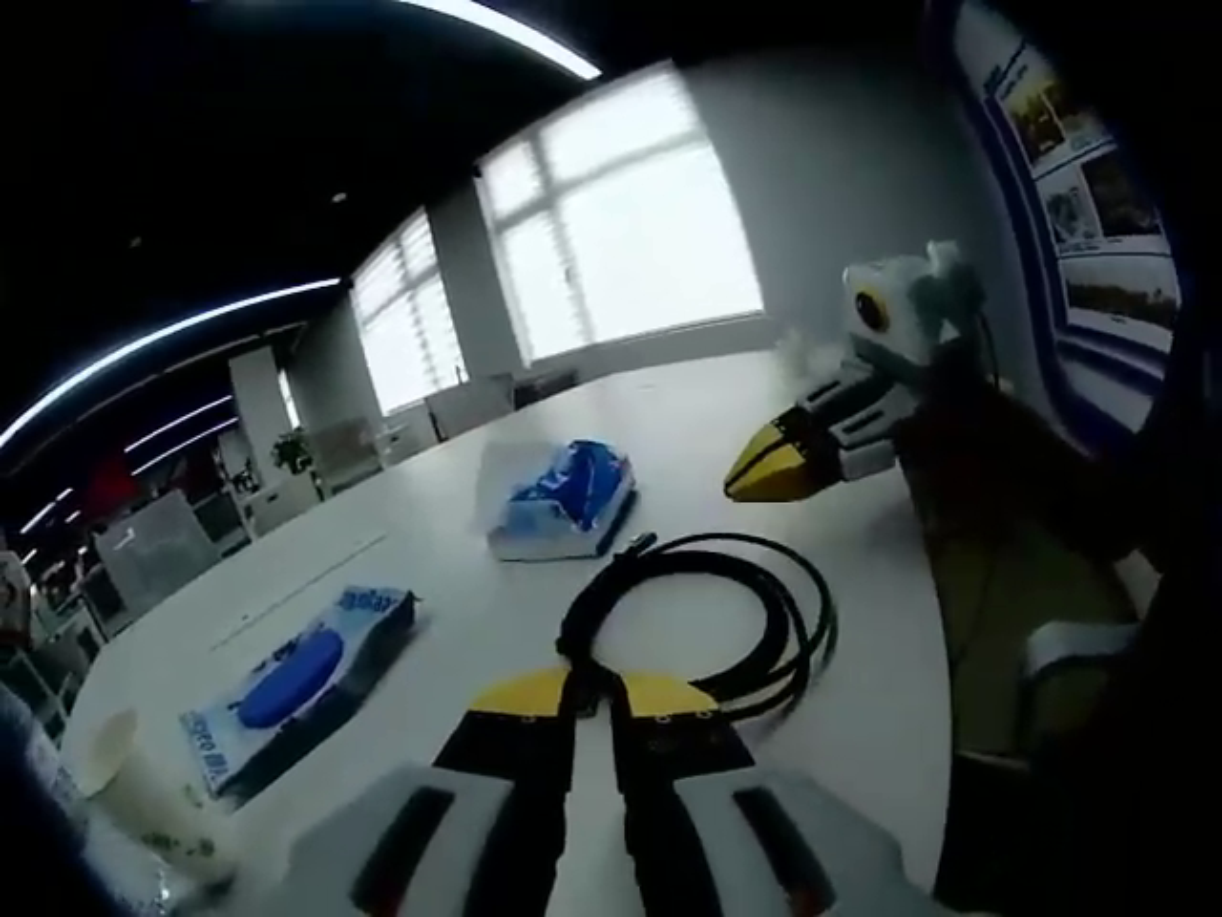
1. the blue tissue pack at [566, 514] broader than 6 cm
yes
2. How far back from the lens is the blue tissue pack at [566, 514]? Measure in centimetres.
30.2 cm
